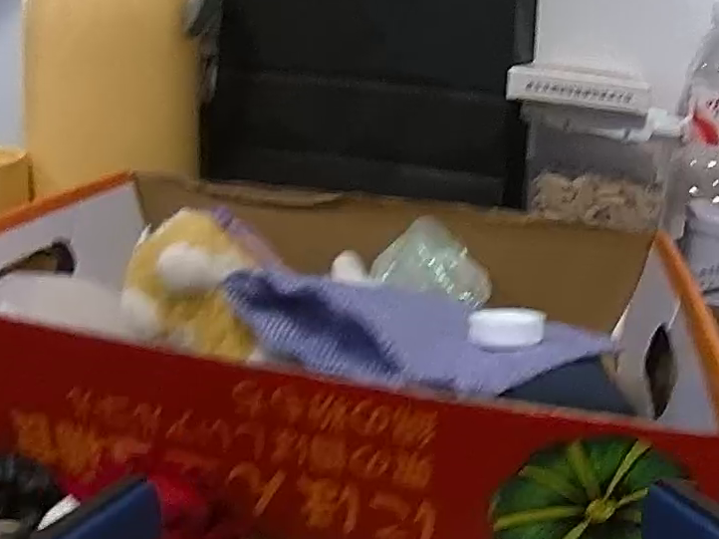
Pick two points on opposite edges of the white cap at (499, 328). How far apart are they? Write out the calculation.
Physical size ≈ 3.0 cm
Edges: (468, 328), (544, 328)
Apparent size = 544 − 468 = 76 px
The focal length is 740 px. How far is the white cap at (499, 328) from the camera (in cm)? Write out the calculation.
Depth = focal length × physical size ÷ apparent size = 740 × 3.0 ÷ 76 = 29.2 cm
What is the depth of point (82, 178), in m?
0.48
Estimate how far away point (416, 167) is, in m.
0.56
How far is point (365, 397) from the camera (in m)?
0.20
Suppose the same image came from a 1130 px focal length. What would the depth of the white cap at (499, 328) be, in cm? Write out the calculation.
Depth = focal length × physical size ÷ apparent size = 1130 × 3.0 ÷ 76 = 44.6 cm
